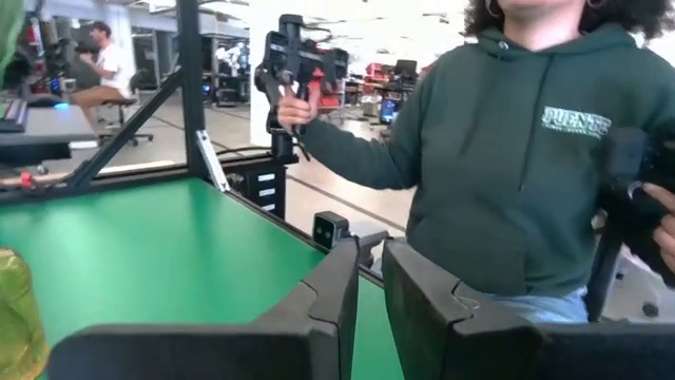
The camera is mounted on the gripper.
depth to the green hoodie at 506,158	19 inches
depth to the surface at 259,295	15 inches
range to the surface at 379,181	27 inches
